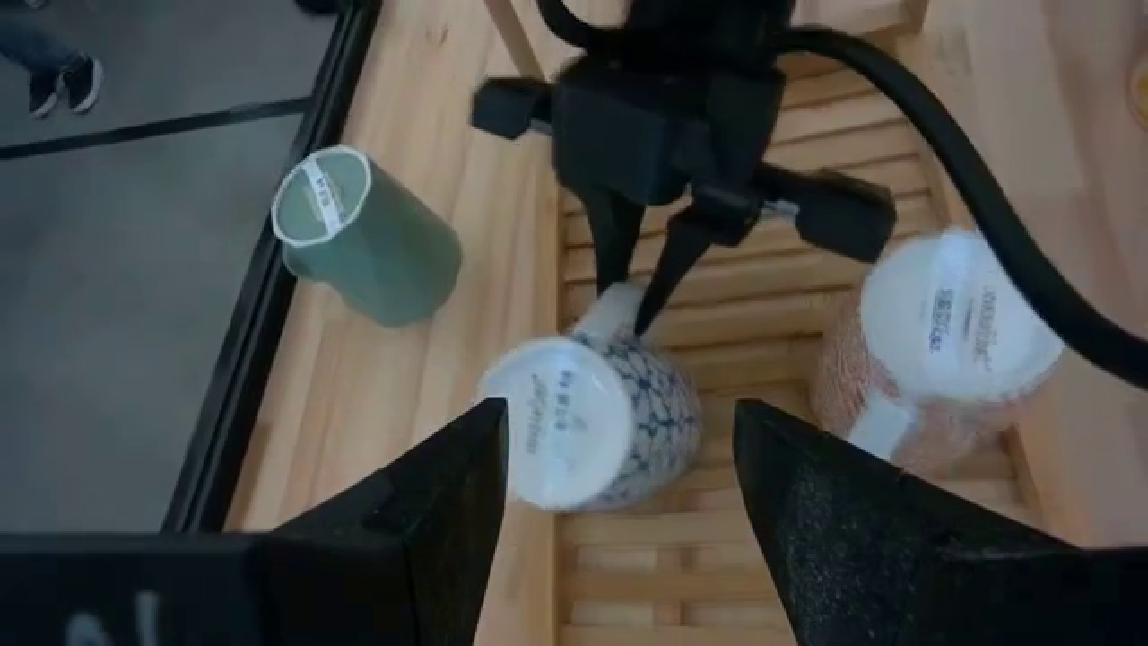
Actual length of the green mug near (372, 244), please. Around 4.9 inches.
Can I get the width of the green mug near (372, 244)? Around 3.0 inches.
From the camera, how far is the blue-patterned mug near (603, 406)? Around 9.2 inches.
